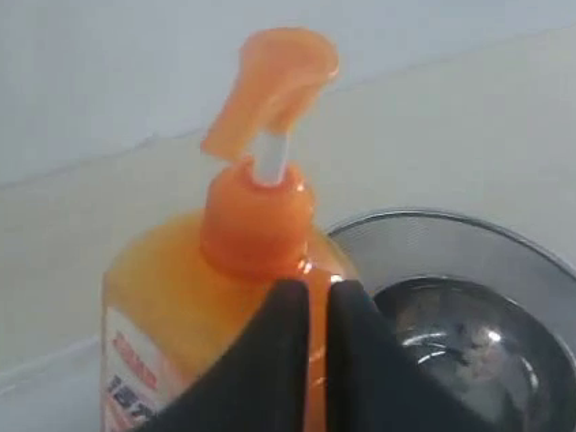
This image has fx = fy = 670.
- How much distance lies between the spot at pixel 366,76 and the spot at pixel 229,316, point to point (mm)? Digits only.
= 565
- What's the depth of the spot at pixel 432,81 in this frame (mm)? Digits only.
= 820
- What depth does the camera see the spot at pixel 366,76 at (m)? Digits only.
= 0.751
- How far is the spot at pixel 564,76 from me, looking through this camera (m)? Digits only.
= 0.839
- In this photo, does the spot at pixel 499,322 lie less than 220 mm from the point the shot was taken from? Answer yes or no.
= no
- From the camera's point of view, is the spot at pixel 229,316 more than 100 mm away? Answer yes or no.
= yes
